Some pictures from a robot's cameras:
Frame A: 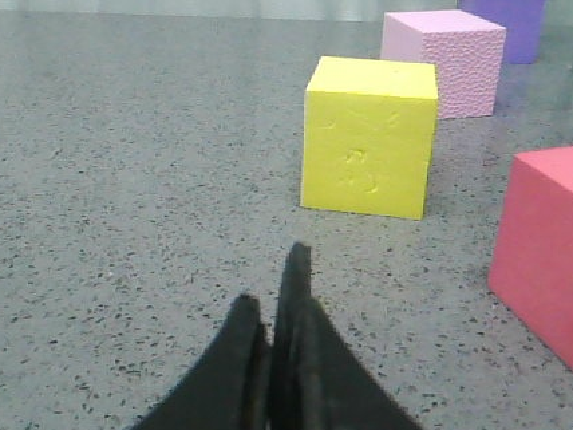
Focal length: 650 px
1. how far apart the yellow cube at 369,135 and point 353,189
2.9 cm
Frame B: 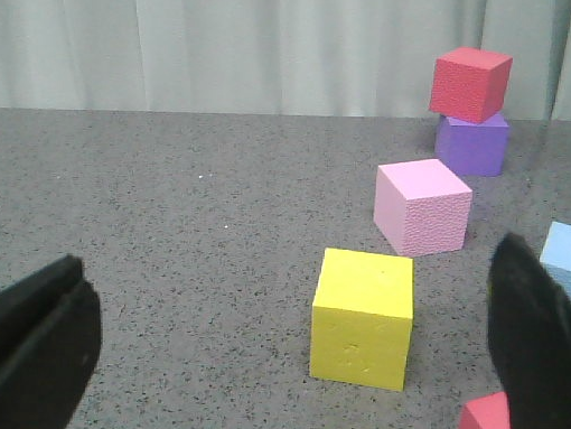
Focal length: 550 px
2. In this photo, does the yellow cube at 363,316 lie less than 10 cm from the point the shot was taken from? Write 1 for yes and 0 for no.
0
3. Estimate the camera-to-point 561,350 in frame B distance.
8.1 cm
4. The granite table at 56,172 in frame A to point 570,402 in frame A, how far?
27.3 cm
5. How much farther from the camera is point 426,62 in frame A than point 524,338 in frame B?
33.4 cm
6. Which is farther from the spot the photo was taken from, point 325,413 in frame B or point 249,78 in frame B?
point 249,78 in frame B
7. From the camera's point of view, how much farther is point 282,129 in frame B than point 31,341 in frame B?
62.8 cm
